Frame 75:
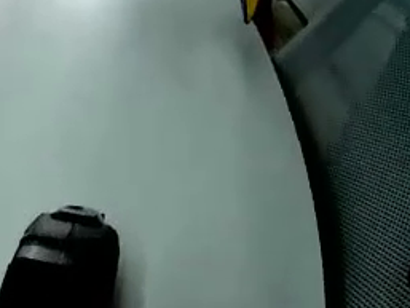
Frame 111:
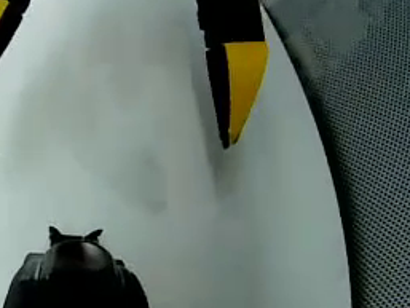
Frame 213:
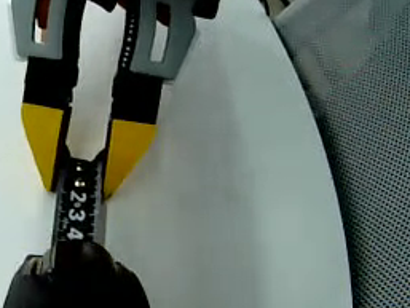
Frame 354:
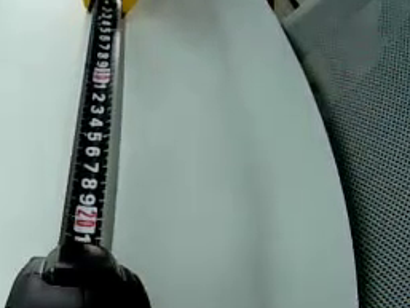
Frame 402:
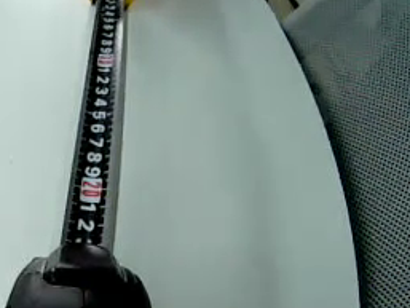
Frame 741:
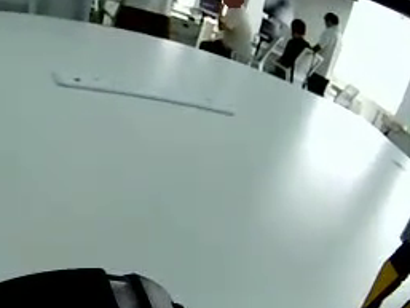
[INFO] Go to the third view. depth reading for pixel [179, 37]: 15 centimetres
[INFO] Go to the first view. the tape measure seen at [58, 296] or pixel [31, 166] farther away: pixel [31, 166]
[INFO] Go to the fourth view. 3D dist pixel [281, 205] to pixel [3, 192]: 17 centimetres
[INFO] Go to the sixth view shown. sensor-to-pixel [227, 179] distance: 35 centimetres
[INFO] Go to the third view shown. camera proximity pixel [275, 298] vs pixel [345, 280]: pixel [275, 298]
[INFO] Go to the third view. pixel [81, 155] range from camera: 19 centimetres
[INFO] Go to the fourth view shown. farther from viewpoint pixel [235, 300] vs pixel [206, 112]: pixel [206, 112]
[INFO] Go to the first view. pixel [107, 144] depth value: 26 centimetres
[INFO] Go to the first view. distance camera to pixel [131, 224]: 23 centimetres
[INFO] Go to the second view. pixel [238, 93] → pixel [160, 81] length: 10 centimetres
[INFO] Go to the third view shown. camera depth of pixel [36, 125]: 14 centimetres
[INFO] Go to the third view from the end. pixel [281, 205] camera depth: 22 centimetres
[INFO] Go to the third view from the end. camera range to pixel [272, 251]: 20 centimetres
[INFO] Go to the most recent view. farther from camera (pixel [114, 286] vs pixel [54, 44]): pixel [54, 44]
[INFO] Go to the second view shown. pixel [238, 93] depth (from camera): 15 centimetres
